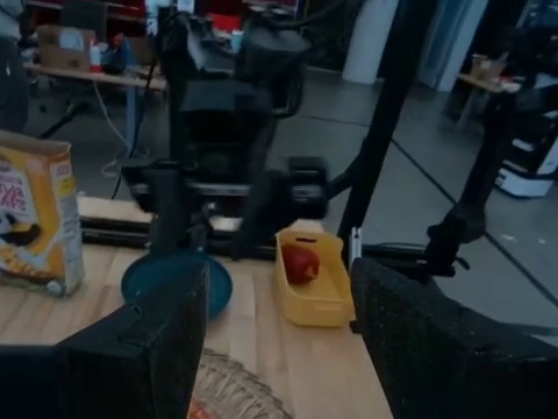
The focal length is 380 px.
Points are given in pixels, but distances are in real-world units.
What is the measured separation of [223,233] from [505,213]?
11.378ft

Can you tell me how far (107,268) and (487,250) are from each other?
287.4 cm

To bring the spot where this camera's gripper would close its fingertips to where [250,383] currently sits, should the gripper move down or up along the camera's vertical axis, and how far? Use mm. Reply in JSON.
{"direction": "down", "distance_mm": 237}

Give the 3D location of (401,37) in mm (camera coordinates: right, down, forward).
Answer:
(200, -281, 630)

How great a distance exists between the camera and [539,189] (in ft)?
13.13

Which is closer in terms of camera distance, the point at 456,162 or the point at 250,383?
the point at 250,383

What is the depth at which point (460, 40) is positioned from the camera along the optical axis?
553.4 cm

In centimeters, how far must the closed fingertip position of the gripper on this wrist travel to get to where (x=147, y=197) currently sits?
25.2

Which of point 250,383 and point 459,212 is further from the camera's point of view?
point 459,212

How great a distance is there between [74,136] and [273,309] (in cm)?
312.3

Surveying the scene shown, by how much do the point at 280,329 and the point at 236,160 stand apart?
425mm

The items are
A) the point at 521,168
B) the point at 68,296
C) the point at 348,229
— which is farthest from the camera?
the point at 521,168

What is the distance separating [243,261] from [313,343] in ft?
0.80

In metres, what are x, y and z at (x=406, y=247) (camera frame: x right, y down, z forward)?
(0.313, 0.094, 0.952)

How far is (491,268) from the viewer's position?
2.67m

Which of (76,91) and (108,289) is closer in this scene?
(108,289)

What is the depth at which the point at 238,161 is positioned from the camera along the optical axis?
1.066ft

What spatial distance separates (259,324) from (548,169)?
417.0 centimetres

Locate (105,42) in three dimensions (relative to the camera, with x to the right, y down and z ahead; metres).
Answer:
(-1.349, -1.295, 2.825)

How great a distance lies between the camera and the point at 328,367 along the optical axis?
0.61 metres

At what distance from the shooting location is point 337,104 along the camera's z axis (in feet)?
18.15

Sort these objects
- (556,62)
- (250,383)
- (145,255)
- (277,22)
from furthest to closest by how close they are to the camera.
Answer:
1. (556,62)
2. (145,255)
3. (250,383)
4. (277,22)

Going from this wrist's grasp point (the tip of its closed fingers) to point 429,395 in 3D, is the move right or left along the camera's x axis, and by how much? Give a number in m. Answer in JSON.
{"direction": "right", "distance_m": 0.026}

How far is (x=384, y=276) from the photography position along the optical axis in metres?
0.09

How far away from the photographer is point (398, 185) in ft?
11.67

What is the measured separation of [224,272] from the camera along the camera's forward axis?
72.1 cm

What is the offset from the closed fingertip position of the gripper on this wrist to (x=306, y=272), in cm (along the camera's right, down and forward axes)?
(4.9, 10.2, 62.2)
